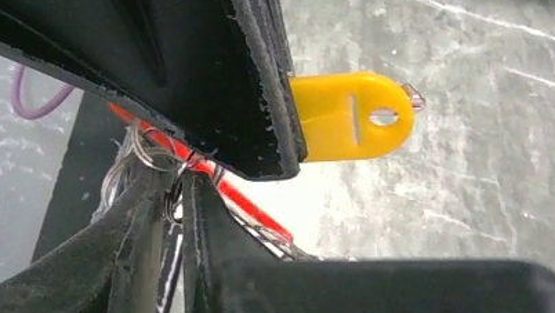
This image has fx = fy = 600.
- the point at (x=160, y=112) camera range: 13 cm
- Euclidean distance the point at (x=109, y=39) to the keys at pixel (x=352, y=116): 5 cm
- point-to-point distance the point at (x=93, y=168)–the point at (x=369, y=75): 36 cm
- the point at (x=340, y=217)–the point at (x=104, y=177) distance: 18 cm
